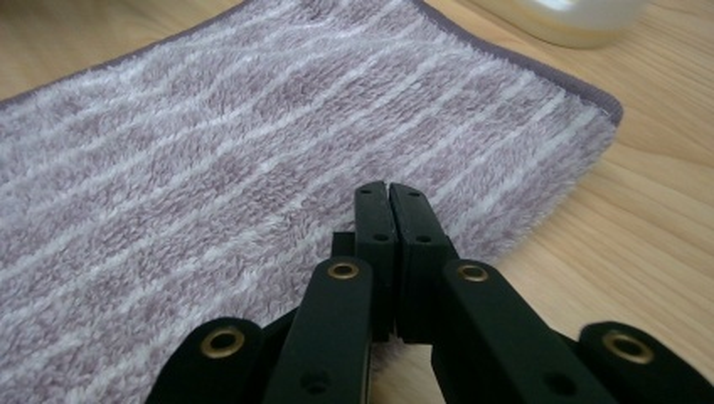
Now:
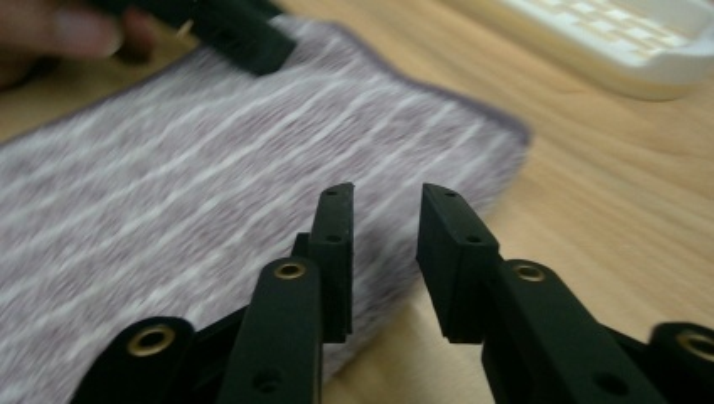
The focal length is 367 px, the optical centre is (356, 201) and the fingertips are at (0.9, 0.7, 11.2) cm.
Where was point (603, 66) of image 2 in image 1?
[528, 12]
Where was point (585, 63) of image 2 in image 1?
[511, 9]
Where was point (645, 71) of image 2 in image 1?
[568, 15]
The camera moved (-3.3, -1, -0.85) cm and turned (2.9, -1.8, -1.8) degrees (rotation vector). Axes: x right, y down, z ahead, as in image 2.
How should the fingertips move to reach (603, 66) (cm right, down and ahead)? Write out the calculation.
Match in image 1: (528, 12)
Lens distortion: small
With the camera's turn undone = (528, 12) rotated by (-2.9, 1.8, 1.8) degrees = (543, 38)
Shift in x = 543 − 603 = -60 px
Pixels from centre = 543 − 356 = 187 px
Depth = (focal length × move right − pixels from centre × move ahead) ÷ shift = (367 × (-3.3) − 187 × (-0.85)) ÷ (-60) = (-1211.1 − (-158.95)) ÷ (-60) = -1052.15 ÷ (-60) = 17.5 cm
Right of the camera = (x − centre x) × depth ÷ focal length = (603 − 356) × 17.5 ÷ 367 = 11.8 cm
Down from the camera = (y − centre y) × depth ÷ focal length = (66 − 201) × 17.5 ÷ 367 = -6.4 cm
Offset = (right, down, depth) − fingertips = (11.8, -6.4, 17.5) − (0.9, 0.7, 11.2) = (10.9, -7.1, 6.3) cm
Between the fingers? no
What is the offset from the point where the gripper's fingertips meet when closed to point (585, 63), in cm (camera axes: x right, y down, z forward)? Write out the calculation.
Match in image 1: (511, 9)
Lens distortion: small
With the camera's turn undone = (511, 9) rotated by (-2.9, 1.8, 1.8) degrees = (526, 35)
Shift in x = 526 − 585 = -59 px
Pixels from centre = 526 − 356 = 170 px
Depth = (focal length × move right − pixels from centre × move ahead) ÷ shift = (367 × (-3.3) − 170 × (-0.85)) ÷ (-59) = (-1211.1 − (-144.5)) ÷ (-59) = -1066.6 ÷ (-59) = 18.1 cm
Right of the camera = (x − centre x) × depth ÷ focal length = (585 − 356) × 18.1 ÷ 367 = 11.3 cm
Down from the camera = (y − centre y) × depth ÷ focal length = (63 − 201) × 18.1 ÷ 367 = -6.8 cm
Offset = (right, down, depth) − fingertips = (11.3, -6.8, 18.1) − (0.9, 0.7, 11.2) = (10.4, -7.5, 6.9) cm
Between the fingers? no
